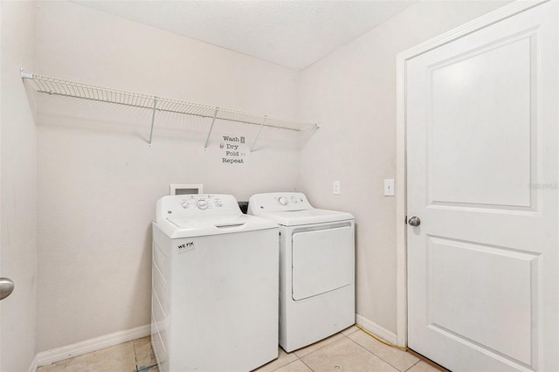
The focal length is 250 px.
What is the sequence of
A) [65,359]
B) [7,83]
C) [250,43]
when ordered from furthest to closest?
[250,43], [65,359], [7,83]

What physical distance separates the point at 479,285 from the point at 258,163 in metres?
1.88

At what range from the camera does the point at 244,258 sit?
4.85ft

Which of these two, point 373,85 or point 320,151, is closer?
point 373,85

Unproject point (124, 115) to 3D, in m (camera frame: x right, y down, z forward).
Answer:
(-1.16, -0.53, 1.86)

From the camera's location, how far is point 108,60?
1807mm

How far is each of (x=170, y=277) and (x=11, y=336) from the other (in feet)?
2.40

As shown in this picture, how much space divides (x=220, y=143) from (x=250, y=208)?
0.65m

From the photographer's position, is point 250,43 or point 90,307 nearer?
point 90,307

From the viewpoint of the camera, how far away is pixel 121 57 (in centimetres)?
185

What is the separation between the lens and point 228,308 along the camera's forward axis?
1.42 metres

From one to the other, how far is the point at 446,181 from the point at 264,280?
1.30 metres

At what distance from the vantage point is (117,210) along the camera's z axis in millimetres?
1827

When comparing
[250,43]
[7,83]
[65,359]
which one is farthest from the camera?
[250,43]

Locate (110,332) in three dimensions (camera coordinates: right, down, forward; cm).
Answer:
(-123, 106, 180)

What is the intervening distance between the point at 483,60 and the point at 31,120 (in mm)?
2637

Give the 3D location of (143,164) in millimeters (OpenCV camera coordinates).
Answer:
(-1052, -166, 1918)

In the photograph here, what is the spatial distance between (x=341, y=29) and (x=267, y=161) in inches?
51.5

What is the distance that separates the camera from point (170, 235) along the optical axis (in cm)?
128

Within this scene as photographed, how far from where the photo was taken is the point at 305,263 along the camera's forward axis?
1.75m

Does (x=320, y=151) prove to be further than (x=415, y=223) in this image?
Yes

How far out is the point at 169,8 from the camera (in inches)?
69.7

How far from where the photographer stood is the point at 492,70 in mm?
1343
